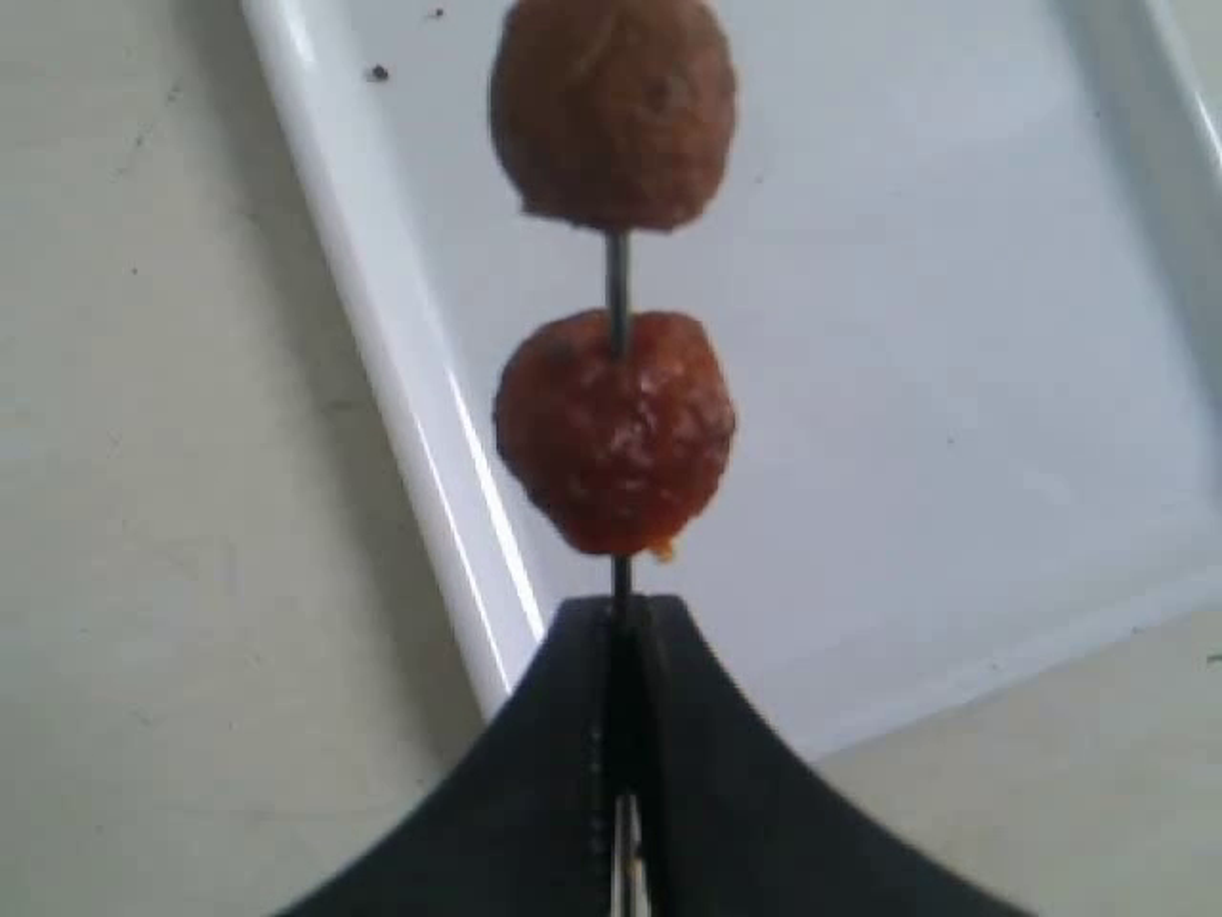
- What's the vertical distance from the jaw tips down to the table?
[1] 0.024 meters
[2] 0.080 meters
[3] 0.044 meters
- 2
